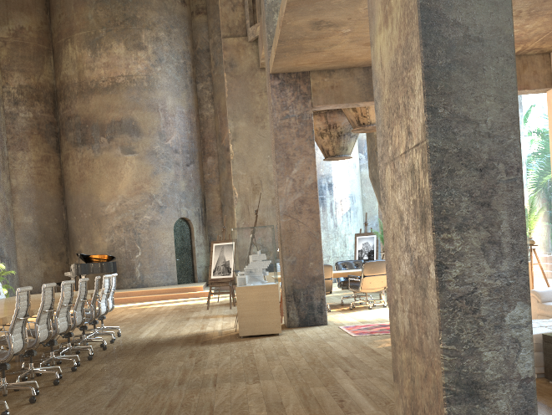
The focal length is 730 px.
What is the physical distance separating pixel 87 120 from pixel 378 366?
64.9ft

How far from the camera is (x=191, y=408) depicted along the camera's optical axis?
18.2 ft

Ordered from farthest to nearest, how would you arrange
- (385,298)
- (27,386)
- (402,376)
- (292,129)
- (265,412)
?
(385,298)
(292,129)
(27,386)
(265,412)
(402,376)

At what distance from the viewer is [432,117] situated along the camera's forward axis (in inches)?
141

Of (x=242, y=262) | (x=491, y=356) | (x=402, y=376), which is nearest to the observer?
(x=491, y=356)

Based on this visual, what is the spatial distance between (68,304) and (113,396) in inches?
92.2

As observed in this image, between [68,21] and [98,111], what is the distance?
10.9ft

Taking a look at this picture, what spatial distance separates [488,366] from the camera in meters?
3.51

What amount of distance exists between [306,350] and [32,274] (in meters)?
18.3

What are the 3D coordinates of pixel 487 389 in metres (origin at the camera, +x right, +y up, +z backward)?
(1.01, -0.87, -3.50)

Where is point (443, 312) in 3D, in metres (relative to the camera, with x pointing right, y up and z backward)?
(0.79, -0.50, -3.51)

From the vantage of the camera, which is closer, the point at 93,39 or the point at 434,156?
the point at 434,156

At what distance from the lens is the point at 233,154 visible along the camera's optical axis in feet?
59.8

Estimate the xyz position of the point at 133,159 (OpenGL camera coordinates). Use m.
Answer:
(-4.77, 1.59, -24.52)

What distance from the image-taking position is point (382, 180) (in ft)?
15.0

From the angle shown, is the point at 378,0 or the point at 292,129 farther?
the point at 292,129

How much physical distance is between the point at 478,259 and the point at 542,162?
27884mm

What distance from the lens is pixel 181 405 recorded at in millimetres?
5701

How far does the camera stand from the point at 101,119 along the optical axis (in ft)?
80.8

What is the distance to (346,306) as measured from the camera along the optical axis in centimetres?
1444

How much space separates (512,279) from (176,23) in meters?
23.7

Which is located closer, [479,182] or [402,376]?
[479,182]

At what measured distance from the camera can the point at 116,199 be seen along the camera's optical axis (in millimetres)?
24407
